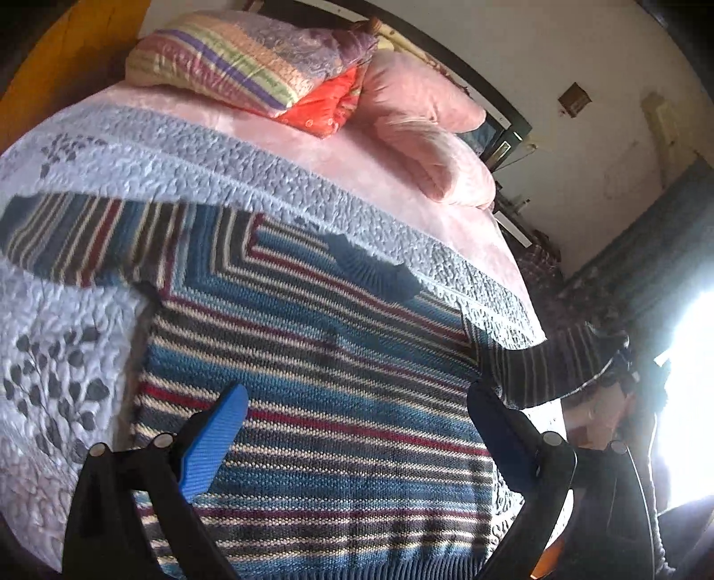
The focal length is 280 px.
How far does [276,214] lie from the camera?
1.362 feet

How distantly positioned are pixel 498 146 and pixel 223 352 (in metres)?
1.883

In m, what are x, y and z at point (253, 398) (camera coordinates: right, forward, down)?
(-0.104, 0.250, 0.096)

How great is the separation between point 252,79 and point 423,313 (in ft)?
2.003

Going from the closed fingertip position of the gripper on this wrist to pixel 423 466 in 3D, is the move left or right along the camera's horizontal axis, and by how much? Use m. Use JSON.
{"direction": "right", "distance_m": 0.088}

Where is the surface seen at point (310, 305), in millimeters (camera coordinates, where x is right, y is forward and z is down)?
(-61, 353, 3)

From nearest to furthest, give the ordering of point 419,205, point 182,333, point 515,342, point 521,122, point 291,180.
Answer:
point 182,333
point 291,180
point 515,342
point 419,205
point 521,122

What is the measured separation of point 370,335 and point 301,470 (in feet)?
0.672

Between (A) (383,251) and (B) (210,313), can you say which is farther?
(A) (383,251)

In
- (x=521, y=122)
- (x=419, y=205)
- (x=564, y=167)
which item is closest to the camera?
(x=419, y=205)

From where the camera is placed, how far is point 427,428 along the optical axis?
0.347 m

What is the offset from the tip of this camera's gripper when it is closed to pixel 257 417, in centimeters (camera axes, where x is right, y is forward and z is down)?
(-9.9, 11.2, 7.9)

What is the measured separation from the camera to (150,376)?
0.197 metres

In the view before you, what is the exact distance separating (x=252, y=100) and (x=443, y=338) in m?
0.644

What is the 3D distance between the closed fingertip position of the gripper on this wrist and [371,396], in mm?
215

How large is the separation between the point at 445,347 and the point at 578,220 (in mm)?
2390

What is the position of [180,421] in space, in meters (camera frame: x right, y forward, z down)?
(-0.163, 0.197, 0.110)

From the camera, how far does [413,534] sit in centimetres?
24.4

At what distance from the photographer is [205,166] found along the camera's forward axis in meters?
0.375

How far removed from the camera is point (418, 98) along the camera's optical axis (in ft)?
2.367

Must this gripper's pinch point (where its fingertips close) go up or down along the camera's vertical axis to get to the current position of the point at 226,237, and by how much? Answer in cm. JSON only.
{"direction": "up", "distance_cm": 12.3}

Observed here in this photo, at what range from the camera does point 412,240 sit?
59.9 centimetres

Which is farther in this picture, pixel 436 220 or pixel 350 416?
pixel 436 220

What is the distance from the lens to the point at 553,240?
1.983 meters

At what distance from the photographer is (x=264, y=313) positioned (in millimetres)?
310

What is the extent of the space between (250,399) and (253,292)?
130mm

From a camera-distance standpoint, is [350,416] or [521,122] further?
[521,122]
